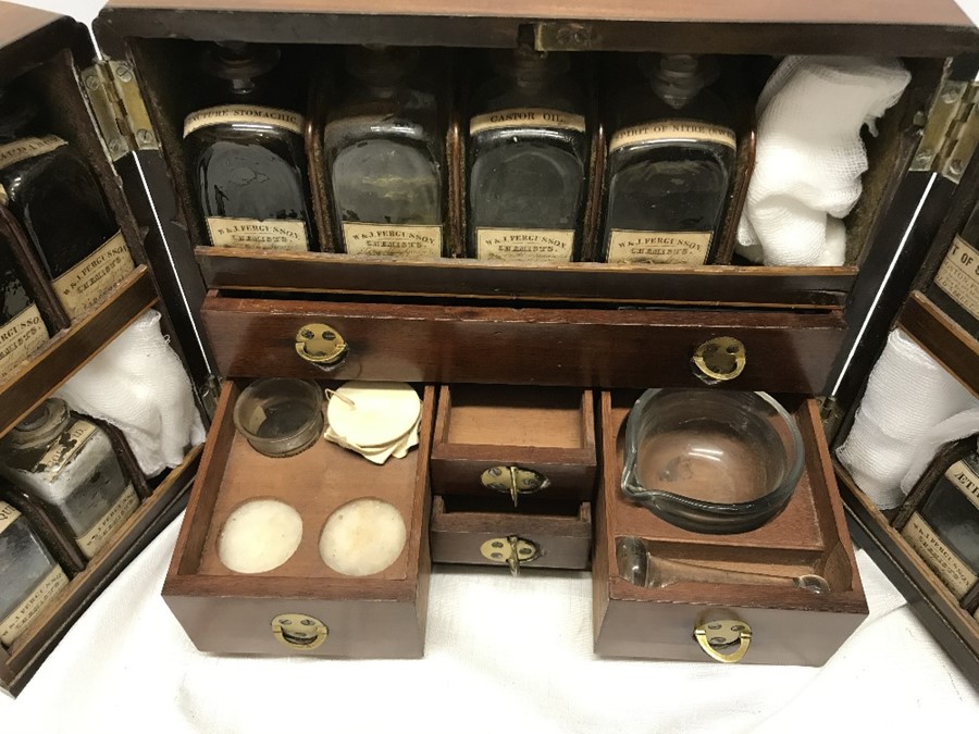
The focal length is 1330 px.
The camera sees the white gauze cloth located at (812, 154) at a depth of 0.47 metres.
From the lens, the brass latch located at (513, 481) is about 0.52 metres away.
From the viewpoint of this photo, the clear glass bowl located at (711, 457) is 0.56 metres away.
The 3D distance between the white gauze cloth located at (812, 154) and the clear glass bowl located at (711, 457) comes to 0.14 metres.
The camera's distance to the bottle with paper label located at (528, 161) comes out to 0.48 metres.
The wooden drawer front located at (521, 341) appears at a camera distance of 0.51 metres.
